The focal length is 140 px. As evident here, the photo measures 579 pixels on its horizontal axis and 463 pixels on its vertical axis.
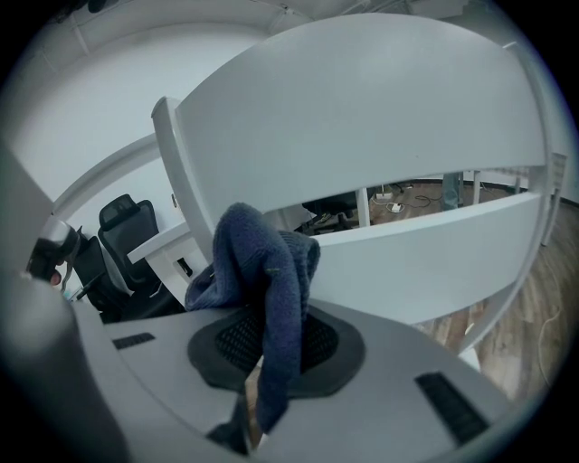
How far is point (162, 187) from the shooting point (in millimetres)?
855

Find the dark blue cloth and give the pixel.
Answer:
(265, 270)

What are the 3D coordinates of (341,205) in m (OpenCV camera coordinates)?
(0.364, -0.167, 0.852)

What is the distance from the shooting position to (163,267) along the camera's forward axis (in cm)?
24.2

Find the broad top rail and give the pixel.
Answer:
[381,126]

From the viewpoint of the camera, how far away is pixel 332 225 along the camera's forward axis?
126.5 centimetres

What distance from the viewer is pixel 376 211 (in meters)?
1.50

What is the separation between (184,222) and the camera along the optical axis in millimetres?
239

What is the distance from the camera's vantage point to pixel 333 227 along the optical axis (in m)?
1.26

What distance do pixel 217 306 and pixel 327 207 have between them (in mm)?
996

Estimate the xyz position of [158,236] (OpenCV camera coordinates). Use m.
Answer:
(-0.247, 0.010, 0.211)

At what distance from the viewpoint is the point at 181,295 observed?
0.28m

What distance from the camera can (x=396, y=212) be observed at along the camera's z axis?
1.29m
